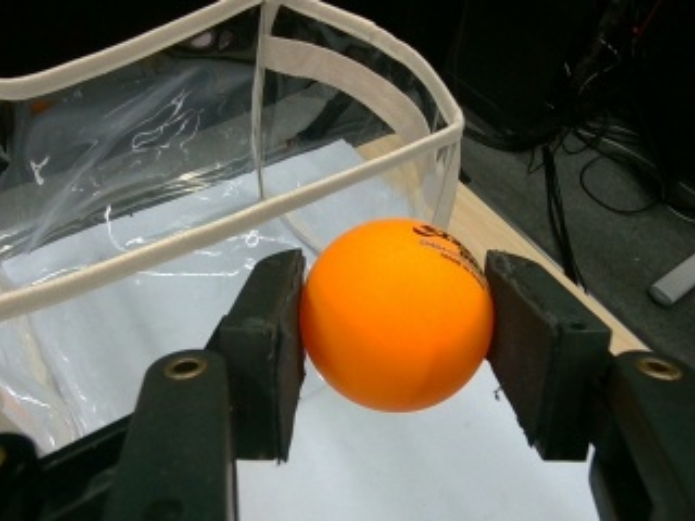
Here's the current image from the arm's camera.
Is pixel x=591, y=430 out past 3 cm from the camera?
yes

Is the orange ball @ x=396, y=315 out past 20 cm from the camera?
no

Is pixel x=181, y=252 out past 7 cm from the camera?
yes

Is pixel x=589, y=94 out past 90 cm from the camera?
yes

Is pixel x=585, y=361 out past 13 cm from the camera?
no

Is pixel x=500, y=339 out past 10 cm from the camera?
no

